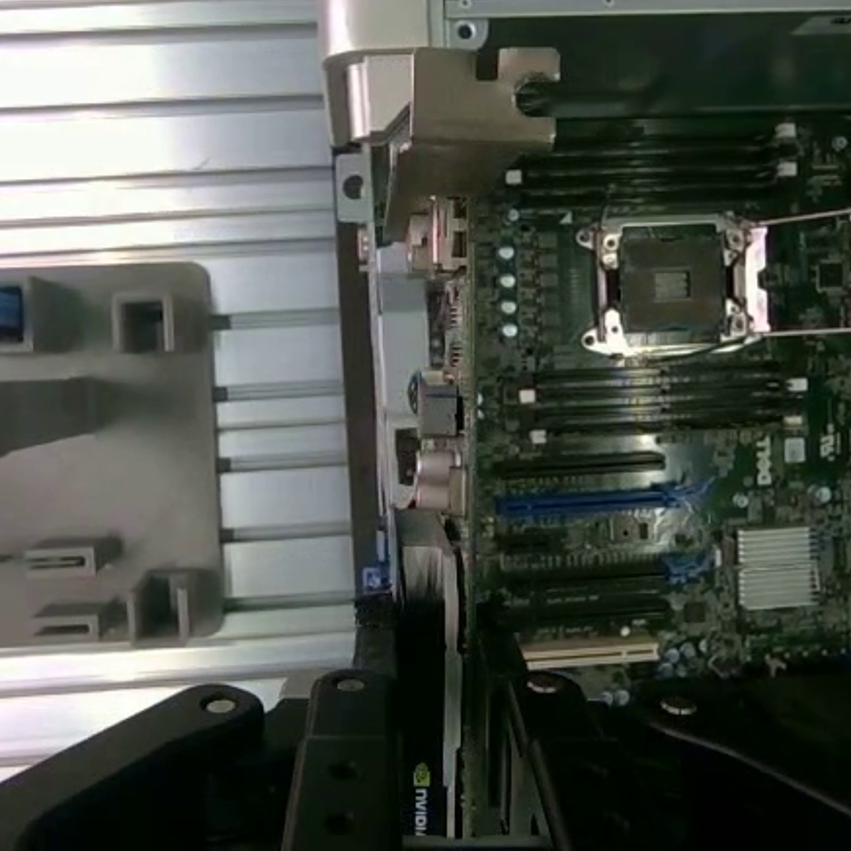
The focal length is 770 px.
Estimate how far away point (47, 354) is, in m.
0.414
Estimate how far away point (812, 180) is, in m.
0.420
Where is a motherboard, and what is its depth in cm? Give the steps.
Position in the image: (680, 338)
Edges: (680, 121), (684, 675)
Size in pixels = √((684 - 680)² + (675 - 121)²) = 554 px
Real size ≈ 30.4 cm
Depth = focal length · real size / size in pixels = 770 · 30.4 / 554 = 42.3 cm
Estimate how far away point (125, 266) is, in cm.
42.1
